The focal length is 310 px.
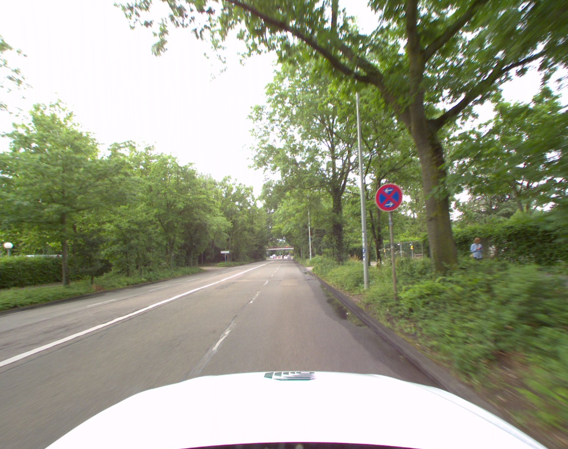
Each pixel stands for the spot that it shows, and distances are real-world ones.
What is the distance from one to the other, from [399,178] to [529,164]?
38.0 ft

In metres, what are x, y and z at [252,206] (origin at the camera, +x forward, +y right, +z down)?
(57.78, -5.79, -3.05)

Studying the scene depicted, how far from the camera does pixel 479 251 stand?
1379 cm

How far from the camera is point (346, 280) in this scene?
12108 millimetres

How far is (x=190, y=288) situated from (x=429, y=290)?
11120 millimetres

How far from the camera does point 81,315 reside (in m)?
8.51

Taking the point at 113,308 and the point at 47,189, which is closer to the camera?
the point at 113,308

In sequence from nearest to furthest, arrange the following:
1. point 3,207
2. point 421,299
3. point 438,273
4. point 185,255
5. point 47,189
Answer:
1. point 421,299
2. point 438,273
3. point 3,207
4. point 47,189
5. point 185,255

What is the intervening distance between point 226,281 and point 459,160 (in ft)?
46.6

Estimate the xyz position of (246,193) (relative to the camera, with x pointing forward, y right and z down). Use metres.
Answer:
(57.85, -6.97, -5.45)

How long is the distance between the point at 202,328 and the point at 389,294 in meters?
4.25

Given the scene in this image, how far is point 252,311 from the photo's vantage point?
804 cm

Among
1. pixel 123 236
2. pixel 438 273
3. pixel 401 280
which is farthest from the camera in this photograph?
pixel 123 236

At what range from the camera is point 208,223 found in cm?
3470

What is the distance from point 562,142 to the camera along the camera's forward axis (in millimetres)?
3415

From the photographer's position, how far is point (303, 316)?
24.0 feet

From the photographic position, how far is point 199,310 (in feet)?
27.1

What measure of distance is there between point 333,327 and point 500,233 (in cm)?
1361

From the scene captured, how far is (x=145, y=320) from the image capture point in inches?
283

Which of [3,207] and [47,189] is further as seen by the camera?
[47,189]

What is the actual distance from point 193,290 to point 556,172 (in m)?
12.4

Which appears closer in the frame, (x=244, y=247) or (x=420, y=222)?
(x=420, y=222)

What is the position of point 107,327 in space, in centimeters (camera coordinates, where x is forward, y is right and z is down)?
(651, -381, 220)
